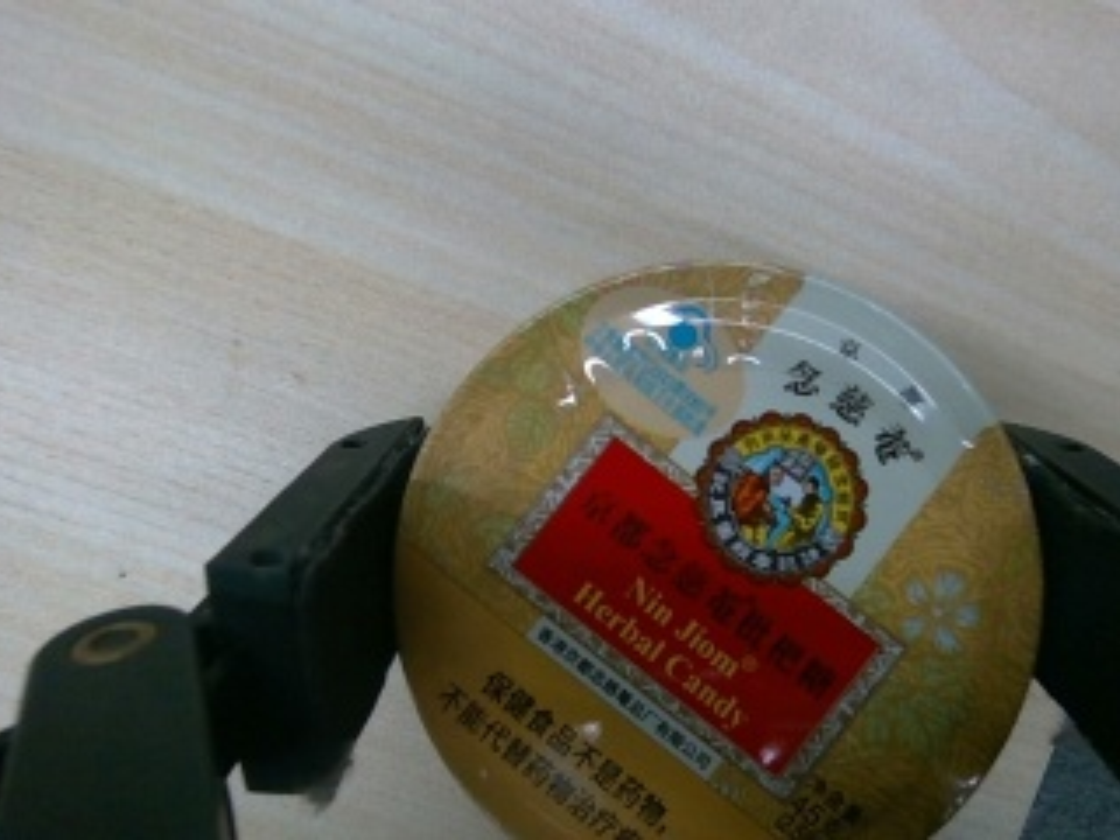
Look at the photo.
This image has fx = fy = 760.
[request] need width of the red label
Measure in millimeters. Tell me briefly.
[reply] The real-world width of the red label is close to 13 millimeters.
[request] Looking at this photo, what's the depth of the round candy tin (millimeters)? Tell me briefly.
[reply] From the lens, the round candy tin is about 71 millimeters away.
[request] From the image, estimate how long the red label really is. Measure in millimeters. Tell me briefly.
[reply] Taking its longest dimension, the red label measures about 32 millimeters.
